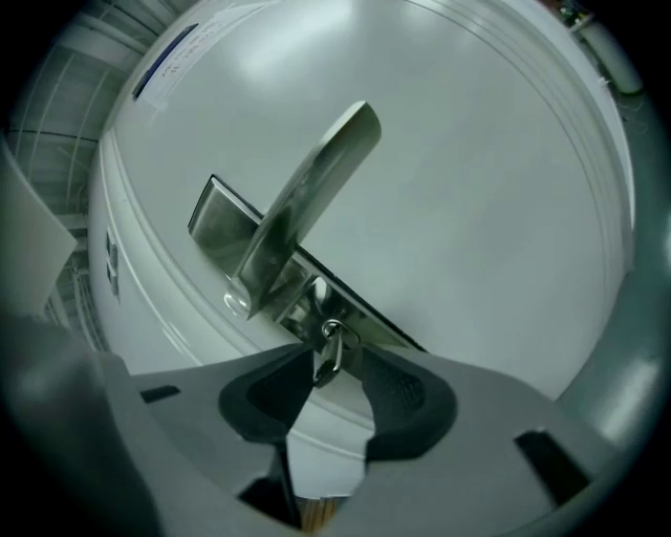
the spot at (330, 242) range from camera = 5.1 inches.
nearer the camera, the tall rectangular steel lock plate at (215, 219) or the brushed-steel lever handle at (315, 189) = The brushed-steel lever handle.
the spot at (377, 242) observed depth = 4.9 inches.
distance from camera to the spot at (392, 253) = 4.9 inches.
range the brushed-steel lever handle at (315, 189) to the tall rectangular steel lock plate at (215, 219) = 5.0 inches.
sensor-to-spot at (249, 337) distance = 6.3 inches.
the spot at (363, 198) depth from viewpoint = 4.7 inches.
